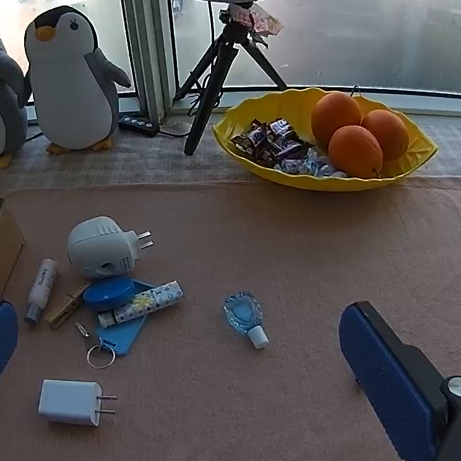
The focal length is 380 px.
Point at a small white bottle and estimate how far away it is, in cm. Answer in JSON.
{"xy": [43, 291], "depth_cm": 36.1}
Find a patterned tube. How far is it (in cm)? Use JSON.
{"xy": [142, 304], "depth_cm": 34.3}
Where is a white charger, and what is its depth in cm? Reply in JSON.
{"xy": [73, 403], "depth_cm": 26.6}
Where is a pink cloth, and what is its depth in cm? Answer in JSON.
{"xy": [268, 443], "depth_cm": 24.8}
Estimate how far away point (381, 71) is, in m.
0.58
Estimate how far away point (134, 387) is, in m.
0.30
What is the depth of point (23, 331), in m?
0.34
